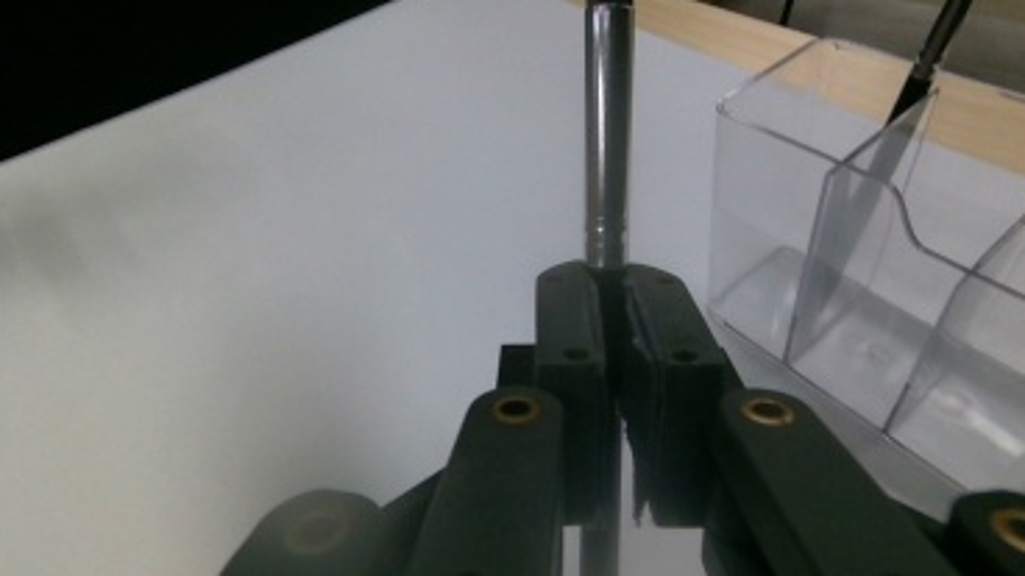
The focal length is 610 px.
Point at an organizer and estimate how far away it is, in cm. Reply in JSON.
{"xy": [931, 279], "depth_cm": 16.1}
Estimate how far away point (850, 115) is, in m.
0.216
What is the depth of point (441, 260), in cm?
30.8
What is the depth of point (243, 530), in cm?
22.3
